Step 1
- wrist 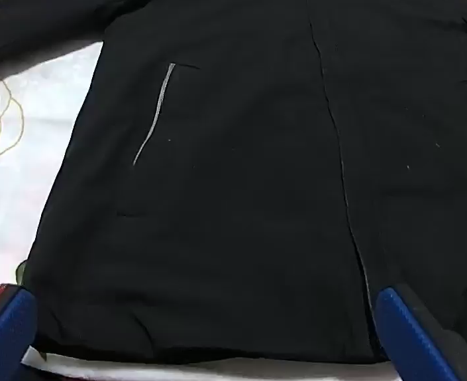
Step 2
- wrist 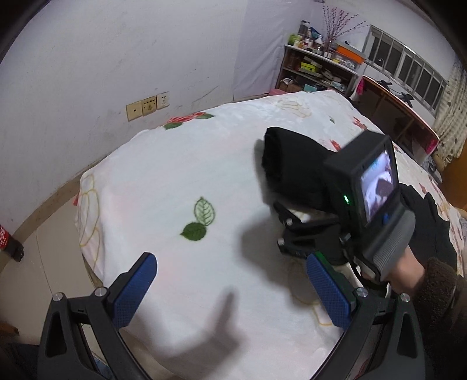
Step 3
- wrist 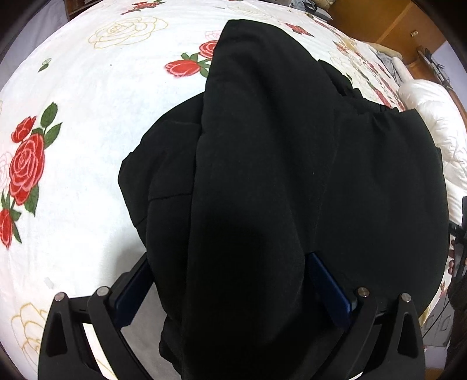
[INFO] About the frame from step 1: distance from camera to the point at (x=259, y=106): 14.6 inches
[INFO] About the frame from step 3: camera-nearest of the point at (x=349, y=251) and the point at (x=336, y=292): the point at (x=336, y=292)
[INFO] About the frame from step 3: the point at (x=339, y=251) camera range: 4.8 inches
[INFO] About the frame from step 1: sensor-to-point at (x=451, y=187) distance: 12.6 inches
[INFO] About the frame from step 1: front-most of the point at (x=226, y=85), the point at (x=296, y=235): the point at (x=296, y=235)
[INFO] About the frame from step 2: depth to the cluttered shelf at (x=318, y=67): 47.7 inches
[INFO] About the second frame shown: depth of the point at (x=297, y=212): 9.5 inches
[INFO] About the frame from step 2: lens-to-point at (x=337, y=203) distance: 5.2 inches
